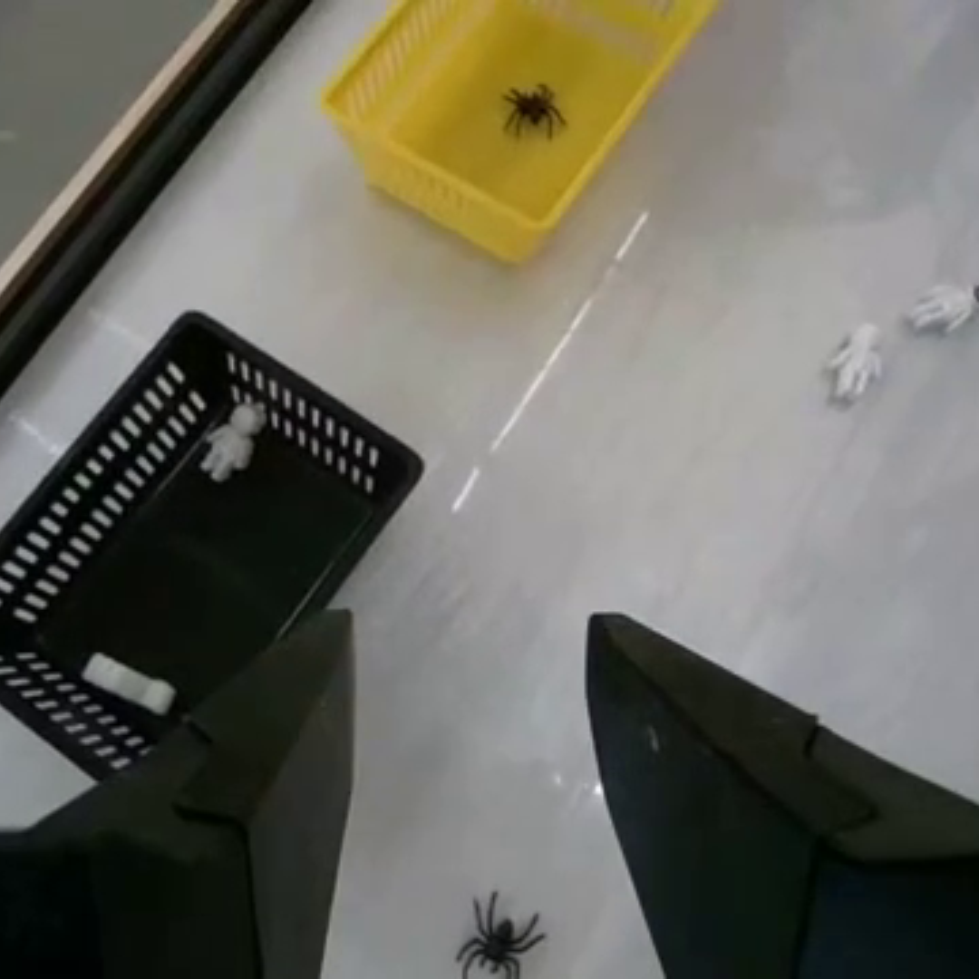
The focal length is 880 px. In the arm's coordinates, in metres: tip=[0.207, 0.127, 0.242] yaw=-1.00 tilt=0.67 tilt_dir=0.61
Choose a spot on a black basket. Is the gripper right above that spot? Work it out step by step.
Black basket: pixel (153, 567)
Going straight down, the gripper lands at: (446, 749)
Gap right in the image ≈ -0.119 m
Gap up in the image ≈ 0.073 m
Image right, in the arm's axes = (cos(yaw), sin(yaw)) = (cos(-1.00), sin(-1.00)) = (0.540, -0.841)
Image up, in the arm's axes = (-sin(yaw), cos(yaw)) = (0.841, 0.540)
Move = gap right × image right + gap up × image up = -0.119 × (0.540, -0.841) + 0.073 × (0.841, 0.540) = (-0.003, 0.139) m
New position = tip + move = (0.207, 0.127) + (-0.003, 0.139) = (0.204, 0.266) m
Length of the move = √((-0.003)² + 0.139²) = 0.139 m
Lined up (within 0.02 m)? 0.139 ≥ 0.02, so no
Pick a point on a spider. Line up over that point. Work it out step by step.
Spider: pixel (534, 104)
Going straight down, the gripper lands at: (446, 749)
Gap right in the image ≈ 0.049 m
Gap up in the image ≈ 0.297 m
Image right, in the arm's axes = (cos(yaw), sin(yaw)) = (cos(-1.00), sin(-1.00)) = (0.540, -0.841)
Image up, in the arm's axes = (-sin(yaw), cos(yaw)) = (0.841, 0.540)
Move = gap right × image right + gap up × image up = 0.049 × (0.540, -0.841) + 0.297 × (0.841, 0.540) = (0.276, 0.119) m
New position = tip + move = (0.207, 0.127) + (0.276, 0.119) = (0.483, 0.246) m
Length of the move = √(0.276² + 0.119²) = 0.301 m
Lined up before moving (within 0.02 m)? 0.301 ≥ 0.02, so no
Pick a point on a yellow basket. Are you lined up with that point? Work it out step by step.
Yellow basket: pixel (414, 99)
Going straight down, the gripper lands at: (446, 749)
Gap right in the image ≈ -0.008 m
Gap up in the image ≈ 0.296 m
Image right, in the arm's axes = (cos(yaw), sin(yaw)) = (cos(-1.00), sin(-1.00)) = (0.540, -0.841)
Image up, in the arm's axes = (-sin(yaw), cos(yaw)) = (0.841, 0.540)
Move = gap right × image right + gap up × image up = -0.008 × (0.540, -0.841) + 0.296 × (0.841, 0.540) = (0.245, 0.167) m
New position = tip + move = (0.207, 0.127) + (0.245, 0.167) = (0.452, 0.294) m
Length of the move = √(0.245² + 0.167²) = 0.297 m
Lined up (within 0.02 m)? 0.297 ≥ 0.02, so no
